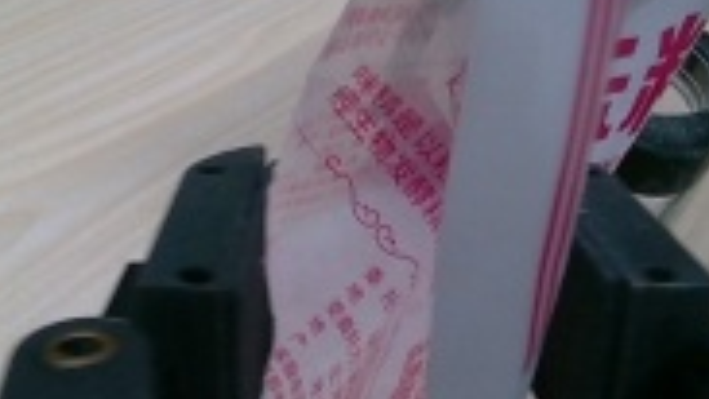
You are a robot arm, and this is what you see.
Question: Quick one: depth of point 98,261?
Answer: Around 25 centimetres

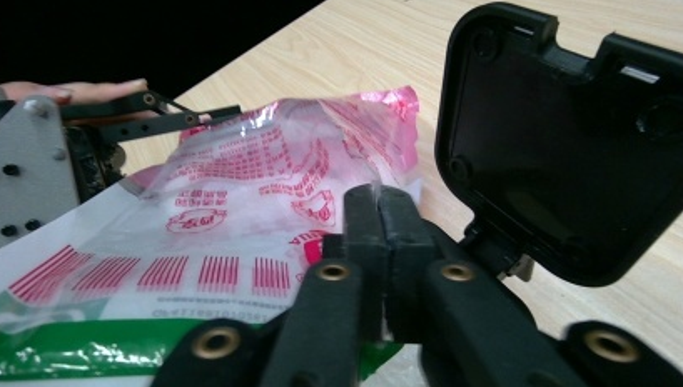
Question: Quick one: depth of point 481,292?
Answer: Around 6 centimetres

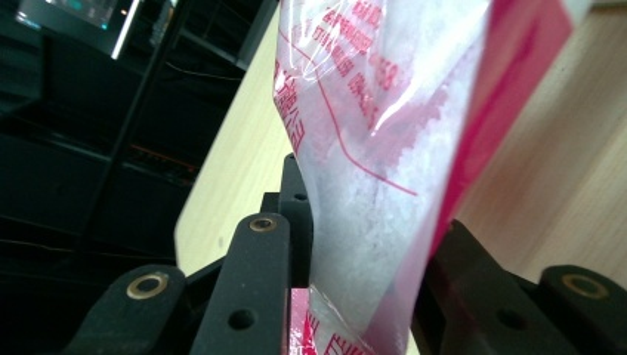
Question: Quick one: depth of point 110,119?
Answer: Around 166 centimetres

